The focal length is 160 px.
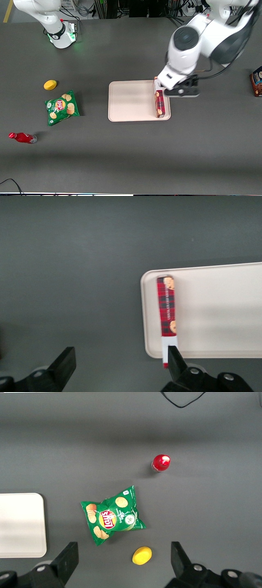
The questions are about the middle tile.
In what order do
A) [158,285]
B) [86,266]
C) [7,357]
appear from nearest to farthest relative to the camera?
1. [158,285]
2. [86,266]
3. [7,357]

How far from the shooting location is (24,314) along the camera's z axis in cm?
50.8

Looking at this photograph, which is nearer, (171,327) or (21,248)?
(171,327)

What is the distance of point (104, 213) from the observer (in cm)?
42.3

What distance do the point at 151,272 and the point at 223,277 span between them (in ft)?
0.610

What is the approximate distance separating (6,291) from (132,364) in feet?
1.516

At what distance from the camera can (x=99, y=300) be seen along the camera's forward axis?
466 millimetres

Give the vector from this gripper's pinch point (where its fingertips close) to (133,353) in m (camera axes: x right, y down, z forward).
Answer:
(0.016, 0.120, 0.316)

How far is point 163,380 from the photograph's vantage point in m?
0.481

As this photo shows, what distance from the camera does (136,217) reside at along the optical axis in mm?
414

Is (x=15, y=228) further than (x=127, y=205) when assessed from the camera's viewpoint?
Yes

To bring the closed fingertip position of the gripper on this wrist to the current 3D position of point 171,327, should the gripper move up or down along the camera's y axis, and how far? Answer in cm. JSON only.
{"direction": "down", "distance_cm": 2.3}

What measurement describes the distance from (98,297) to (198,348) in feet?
1.052

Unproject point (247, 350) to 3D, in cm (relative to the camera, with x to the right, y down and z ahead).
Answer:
(31.5, 14.7, 42.9)

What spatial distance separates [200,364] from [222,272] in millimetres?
266

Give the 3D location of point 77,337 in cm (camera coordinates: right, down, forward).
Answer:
(-17.3, 13.0, 49.7)

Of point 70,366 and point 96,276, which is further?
point 96,276

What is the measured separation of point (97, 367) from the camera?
1.657ft

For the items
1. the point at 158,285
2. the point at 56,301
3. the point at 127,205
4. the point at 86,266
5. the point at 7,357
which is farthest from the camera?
the point at 7,357

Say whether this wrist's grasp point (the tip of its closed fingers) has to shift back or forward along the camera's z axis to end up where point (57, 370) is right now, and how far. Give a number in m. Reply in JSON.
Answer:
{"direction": "back", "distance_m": 0.048}

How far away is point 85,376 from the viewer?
20.38 inches

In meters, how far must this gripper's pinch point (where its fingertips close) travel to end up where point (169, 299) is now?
0.232

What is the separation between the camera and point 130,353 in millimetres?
481

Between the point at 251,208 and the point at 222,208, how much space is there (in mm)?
66

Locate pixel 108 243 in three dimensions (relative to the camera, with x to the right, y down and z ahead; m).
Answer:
(-0.066, -0.145, 0.435)

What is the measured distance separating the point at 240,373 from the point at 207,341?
131mm

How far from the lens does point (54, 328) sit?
1.648ft
